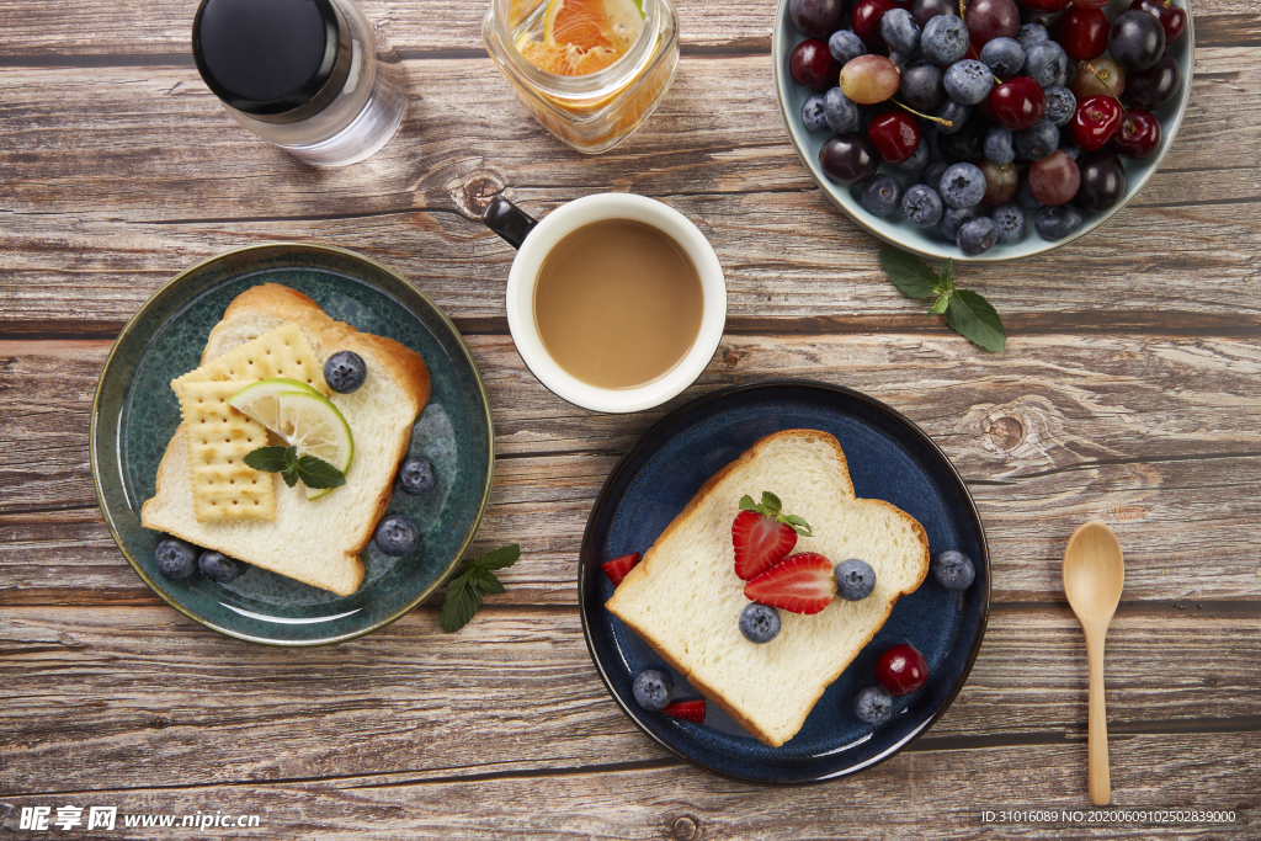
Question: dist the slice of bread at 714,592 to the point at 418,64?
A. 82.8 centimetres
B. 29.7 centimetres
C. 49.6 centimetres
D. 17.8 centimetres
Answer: B

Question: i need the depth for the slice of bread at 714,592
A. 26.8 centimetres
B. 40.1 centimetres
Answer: B

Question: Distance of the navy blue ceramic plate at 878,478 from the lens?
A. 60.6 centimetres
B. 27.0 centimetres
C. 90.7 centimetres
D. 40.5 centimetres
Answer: D

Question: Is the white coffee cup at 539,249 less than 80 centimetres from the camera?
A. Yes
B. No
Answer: A

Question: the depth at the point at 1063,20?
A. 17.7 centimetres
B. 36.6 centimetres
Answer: B

